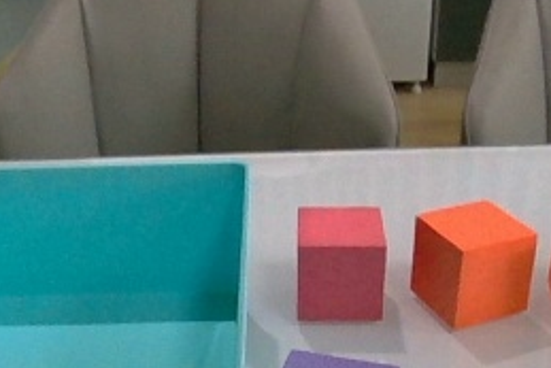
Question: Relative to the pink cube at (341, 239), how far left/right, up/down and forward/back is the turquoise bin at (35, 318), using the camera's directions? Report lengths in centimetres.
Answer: Left: 21.2 centimetres; down: 5.4 centimetres; forward: 3.8 centimetres.

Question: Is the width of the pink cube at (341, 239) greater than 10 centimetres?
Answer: Nope.

